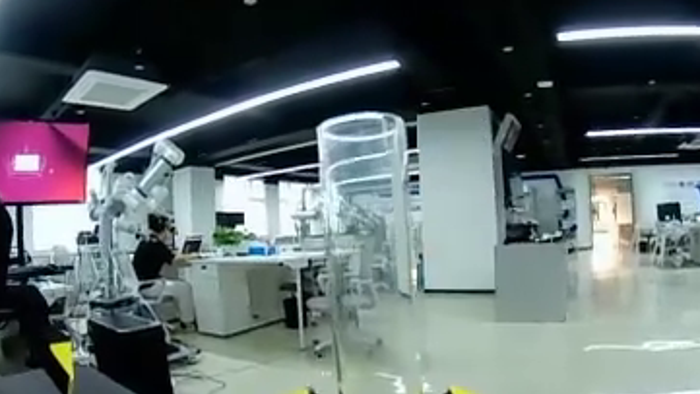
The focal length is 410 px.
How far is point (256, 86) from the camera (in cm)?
394.8
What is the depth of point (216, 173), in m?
4.892
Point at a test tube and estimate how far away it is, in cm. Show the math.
Location: (363, 146)
Endpoints: (335, 359), (424, 351)
Apparent size = sqrt((424 - 335)^2 + (359 - 351)^2) = 89 px
Real size: about 2.3 cm
Depth = focal length * real size / apparent size = 410 * 2.3 / 89 = 10.6 cm
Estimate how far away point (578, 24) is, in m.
2.824
